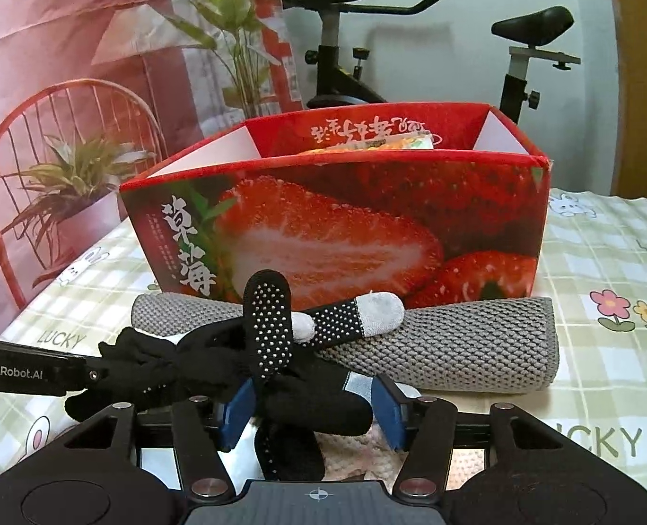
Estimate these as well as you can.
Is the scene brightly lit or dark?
Brightly lit
Quick one: depth of the red strawberry box at [331, 217], in cm? Just the number.
21.2
Tell me the distance between the camera and the glove at [270, 330]. Measure in cm. Just the number.
14.8
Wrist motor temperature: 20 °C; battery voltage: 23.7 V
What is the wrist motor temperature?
20 °C
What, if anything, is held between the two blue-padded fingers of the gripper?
Nothing clearly held
Next, the distance between the red strawberry box at [331, 217] and the glove at [270, 330]. Measure in cm. Just the number.
9.0
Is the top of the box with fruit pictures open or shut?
The top of the box is open.
So how far away from us is the exercise bike at [520, 65] in this picture, in cm? Just the number.
74.1
